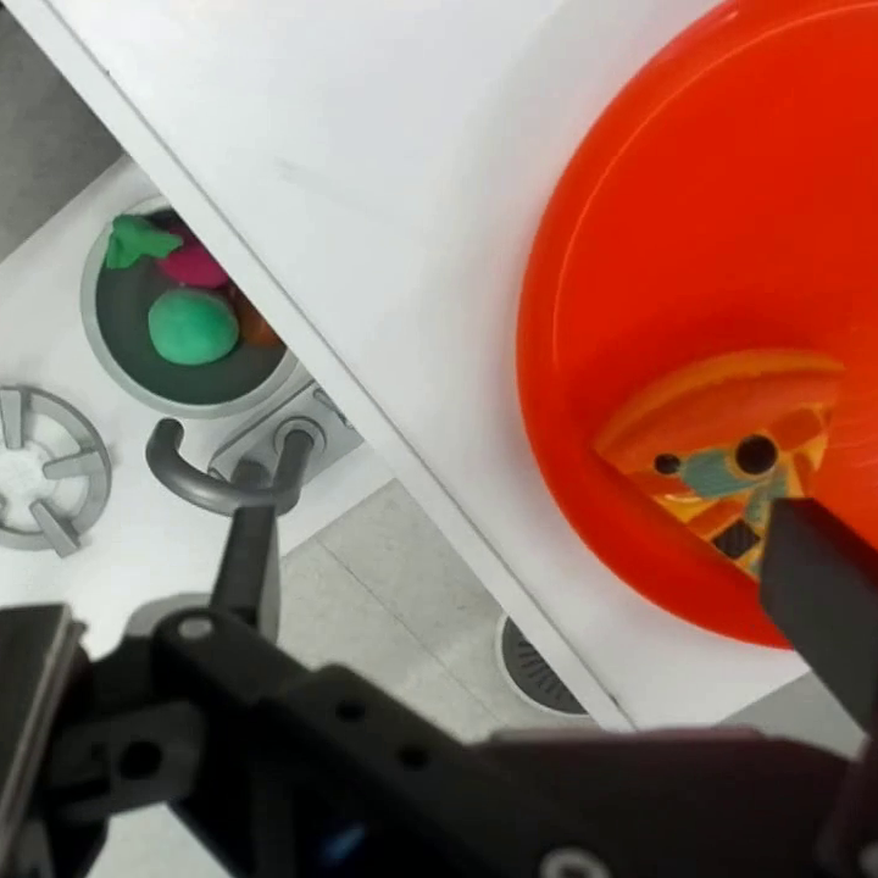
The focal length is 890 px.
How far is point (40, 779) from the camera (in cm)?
9.0
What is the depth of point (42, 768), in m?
0.091
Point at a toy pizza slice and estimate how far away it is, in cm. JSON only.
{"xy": [713, 440], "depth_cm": 23.9}
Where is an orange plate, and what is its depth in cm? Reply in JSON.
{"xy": [849, 193], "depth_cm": 23.5}
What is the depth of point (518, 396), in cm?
26.3
